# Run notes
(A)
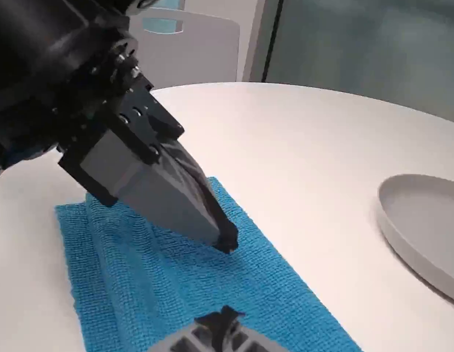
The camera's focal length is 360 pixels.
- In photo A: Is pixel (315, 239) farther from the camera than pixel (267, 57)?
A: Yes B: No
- B
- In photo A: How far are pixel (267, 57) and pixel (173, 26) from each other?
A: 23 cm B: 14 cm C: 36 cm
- C
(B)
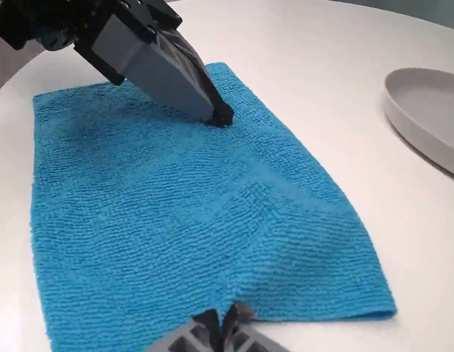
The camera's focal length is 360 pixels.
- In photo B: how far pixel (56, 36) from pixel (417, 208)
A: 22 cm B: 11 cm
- A
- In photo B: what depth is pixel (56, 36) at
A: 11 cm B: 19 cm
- B
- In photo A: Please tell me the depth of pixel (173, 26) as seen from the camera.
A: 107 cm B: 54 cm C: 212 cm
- A
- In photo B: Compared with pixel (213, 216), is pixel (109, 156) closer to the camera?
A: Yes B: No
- B
